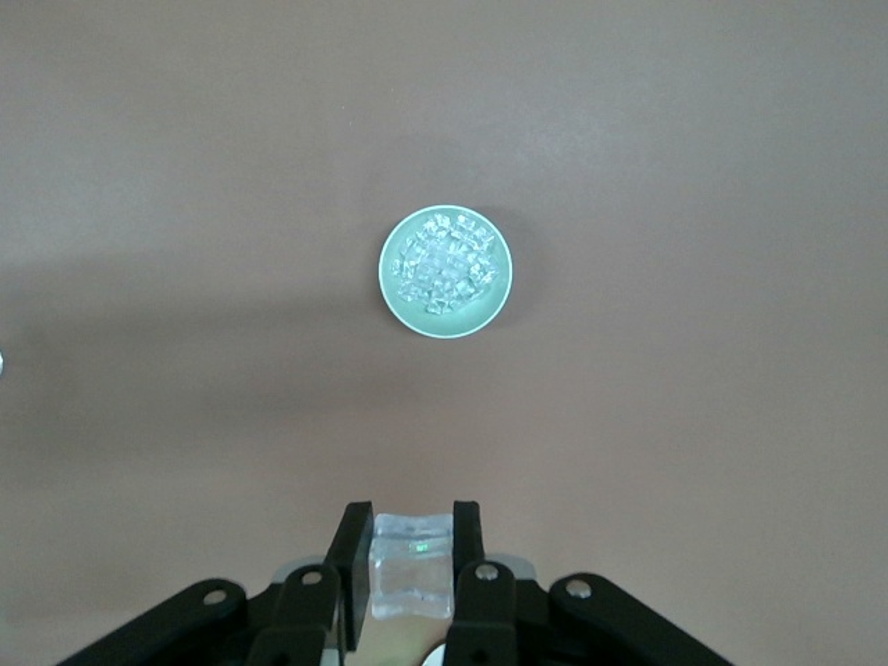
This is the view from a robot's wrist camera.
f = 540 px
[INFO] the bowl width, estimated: 0.14 metres
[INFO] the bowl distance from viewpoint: 0.57 metres
